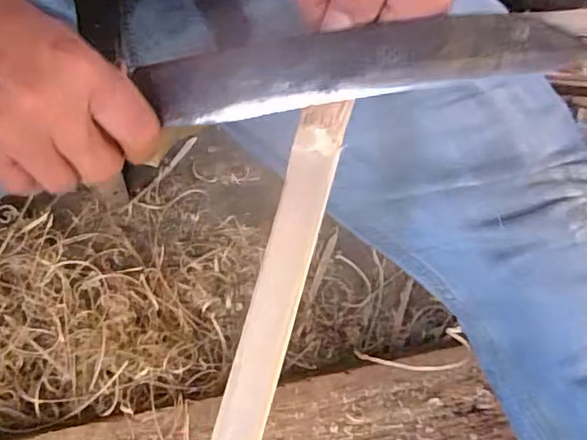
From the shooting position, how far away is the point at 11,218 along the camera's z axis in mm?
513

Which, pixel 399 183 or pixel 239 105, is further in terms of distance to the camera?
pixel 399 183

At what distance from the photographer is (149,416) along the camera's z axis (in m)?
0.45

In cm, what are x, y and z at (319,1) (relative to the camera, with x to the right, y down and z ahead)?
(1.0, -10.1, 27.6)

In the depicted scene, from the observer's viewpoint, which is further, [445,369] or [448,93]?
[445,369]

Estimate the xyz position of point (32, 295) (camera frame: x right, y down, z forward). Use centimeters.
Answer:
(-24.2, 6.9, 49.5)

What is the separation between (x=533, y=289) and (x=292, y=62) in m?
0.23

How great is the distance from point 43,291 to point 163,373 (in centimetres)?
14.0

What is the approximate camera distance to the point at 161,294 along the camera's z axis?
20.40 inches

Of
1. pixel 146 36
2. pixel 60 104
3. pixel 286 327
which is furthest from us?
pixel 146 36

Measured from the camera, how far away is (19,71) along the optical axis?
0.763 feet

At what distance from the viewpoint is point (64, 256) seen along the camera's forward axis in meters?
0.51

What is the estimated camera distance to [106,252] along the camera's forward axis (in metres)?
0.52

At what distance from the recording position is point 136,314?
50.4 cm

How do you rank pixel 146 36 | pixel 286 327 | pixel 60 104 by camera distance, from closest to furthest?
1. pixel 60 104
2. pixel 286 327
3. pixel 146 36

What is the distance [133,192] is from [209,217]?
0.08m

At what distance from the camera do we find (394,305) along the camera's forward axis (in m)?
0.56

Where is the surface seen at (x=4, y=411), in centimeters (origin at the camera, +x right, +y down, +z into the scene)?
(-25.1, 16.6, 45.6)

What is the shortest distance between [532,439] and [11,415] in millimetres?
415

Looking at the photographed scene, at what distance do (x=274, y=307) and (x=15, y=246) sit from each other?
35.2 centimetres

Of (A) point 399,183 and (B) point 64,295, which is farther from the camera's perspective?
(B) point 64,295

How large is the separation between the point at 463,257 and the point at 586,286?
0.236 feet

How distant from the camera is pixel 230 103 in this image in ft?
0.91
